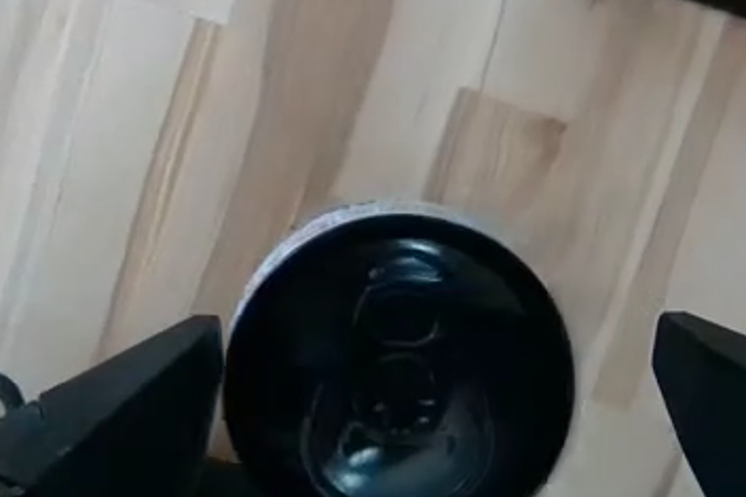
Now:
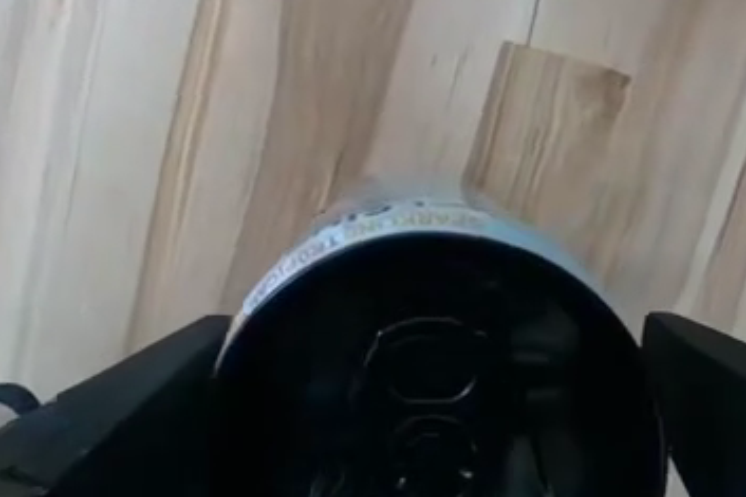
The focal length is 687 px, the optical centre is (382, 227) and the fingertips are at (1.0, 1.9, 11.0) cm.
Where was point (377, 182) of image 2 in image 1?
[343, 202]
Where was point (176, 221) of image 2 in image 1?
[155, 230]
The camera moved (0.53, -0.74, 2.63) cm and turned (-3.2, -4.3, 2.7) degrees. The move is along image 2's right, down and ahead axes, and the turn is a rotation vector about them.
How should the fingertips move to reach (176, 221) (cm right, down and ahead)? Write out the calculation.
Same point in image 1: (155, 230)
Lens distortion: small
Without the rotation = (155, 230) rotated by (3.2, 4.3, -2.7) degrees = (210, 201)
Disparity in x = 210 − 176 = 34 px
Pixels from centre = 210 − 382 = -172 px
Depth = (focal length × move right − pixels from centre × move ahead) / disparity = (687 × 0.53 − (-172) × 2.63) / 34 = (364.11 − (-452.36)) / 34 = 816.47 / 34 = 24.0 cm
Right of the camera = (x − centre x) × depth / focal length = (176 − 382) × 24.0 / 687 = -7.2 cm
Down from the camera = (y − centre y) × depth / focal length = (221 − 227) × 24.0 / 687 = -0.2 cm
Offset = (right, down, depth) − fingertips = (-7.2, -0.2, 24.0) − (1.0, 1.9, 11.0) = (-8.2, -2.1, 13.0) cm
Would closing now pinch that exact spot? no
